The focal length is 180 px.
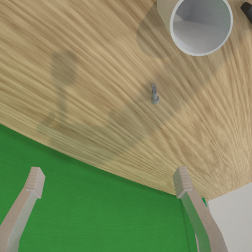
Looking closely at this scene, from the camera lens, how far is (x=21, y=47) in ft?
0.644

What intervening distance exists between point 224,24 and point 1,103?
0.364 m

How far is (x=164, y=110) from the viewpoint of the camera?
0.346 metres

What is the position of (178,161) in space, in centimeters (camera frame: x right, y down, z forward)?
(17.3, 11.7, 55.4)

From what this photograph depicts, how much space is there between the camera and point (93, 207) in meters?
0.580

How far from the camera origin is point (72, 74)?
0.251 metres

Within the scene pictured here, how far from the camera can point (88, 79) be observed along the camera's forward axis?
0.264 metres

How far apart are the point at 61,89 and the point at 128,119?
0.147 m

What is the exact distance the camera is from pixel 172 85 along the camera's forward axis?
0.974ft

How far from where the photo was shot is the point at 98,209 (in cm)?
59.2

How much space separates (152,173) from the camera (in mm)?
596

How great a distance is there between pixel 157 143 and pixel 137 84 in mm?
202

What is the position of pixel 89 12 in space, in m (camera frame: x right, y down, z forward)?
(-0.042, -0.140, 0.182)

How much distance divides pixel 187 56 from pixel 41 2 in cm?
22.1

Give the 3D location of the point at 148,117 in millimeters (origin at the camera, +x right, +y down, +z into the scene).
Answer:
(47, -18, 356)

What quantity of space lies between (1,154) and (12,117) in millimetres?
172

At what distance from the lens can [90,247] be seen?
0.475m
